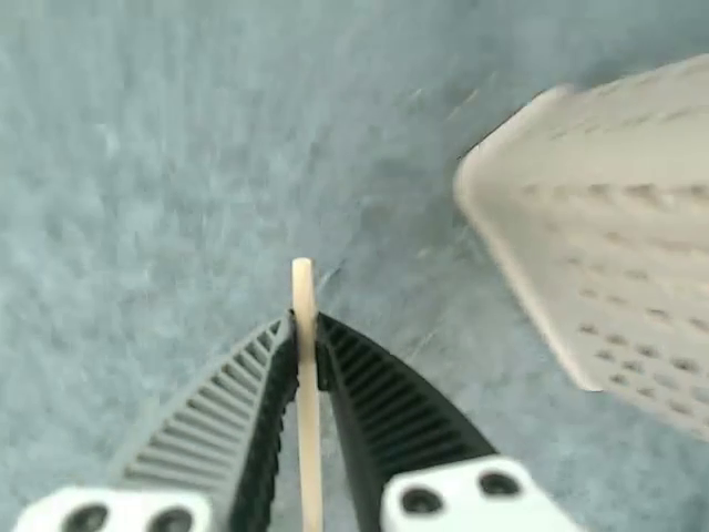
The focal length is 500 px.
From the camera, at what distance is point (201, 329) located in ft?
0.64

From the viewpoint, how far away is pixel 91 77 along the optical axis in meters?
0.18

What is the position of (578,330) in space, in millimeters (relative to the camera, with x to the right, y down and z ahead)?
(91, 25, 203)

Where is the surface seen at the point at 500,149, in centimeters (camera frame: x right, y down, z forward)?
(5.8, -4.8, 20.0)

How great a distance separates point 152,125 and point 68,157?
0.101ft

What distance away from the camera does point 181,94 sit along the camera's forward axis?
186 millimetres

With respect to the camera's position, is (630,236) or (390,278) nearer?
(630,236)

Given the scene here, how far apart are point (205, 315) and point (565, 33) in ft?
0.62

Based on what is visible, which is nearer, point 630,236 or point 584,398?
point 630,236

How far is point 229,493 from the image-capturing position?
0.08m

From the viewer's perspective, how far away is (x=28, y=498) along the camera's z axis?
193 millimetres

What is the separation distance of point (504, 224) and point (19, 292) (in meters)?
0.18

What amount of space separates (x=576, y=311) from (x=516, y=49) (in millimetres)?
110

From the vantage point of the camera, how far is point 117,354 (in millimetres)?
191

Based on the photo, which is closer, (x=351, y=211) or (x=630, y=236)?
(x=630, y=236)

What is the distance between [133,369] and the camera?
193 millimetres

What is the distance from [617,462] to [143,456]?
240 mm

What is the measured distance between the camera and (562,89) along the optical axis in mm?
213

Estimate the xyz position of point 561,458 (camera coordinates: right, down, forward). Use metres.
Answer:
(0.098, 0.090, 0.239)

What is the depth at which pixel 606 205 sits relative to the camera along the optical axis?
138 millimetres
